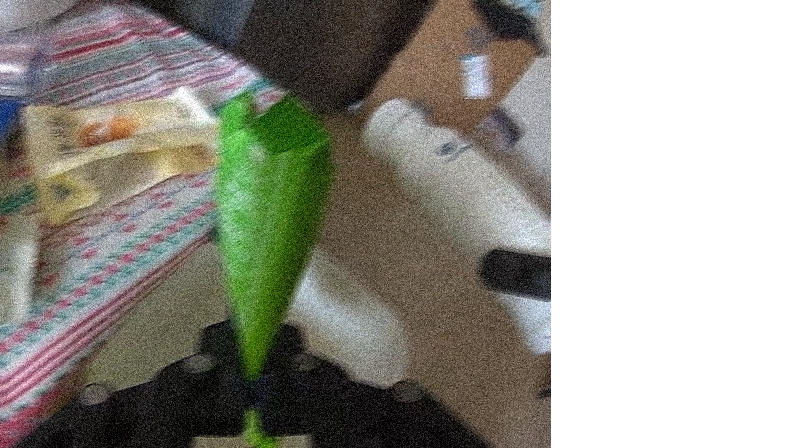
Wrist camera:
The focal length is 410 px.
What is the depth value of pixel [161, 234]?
20.1 centimetres
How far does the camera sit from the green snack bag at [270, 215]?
6.7 centimetres
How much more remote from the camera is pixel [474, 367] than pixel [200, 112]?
42.5 centimetres
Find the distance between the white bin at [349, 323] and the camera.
33.4 centimetres
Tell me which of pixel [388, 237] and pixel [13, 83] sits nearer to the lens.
Pixel [13, 83]
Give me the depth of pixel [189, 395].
6.4 centimetres
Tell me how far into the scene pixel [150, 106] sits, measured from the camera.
25.5 centimetres
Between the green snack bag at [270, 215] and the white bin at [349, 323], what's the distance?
29.7 centimetres
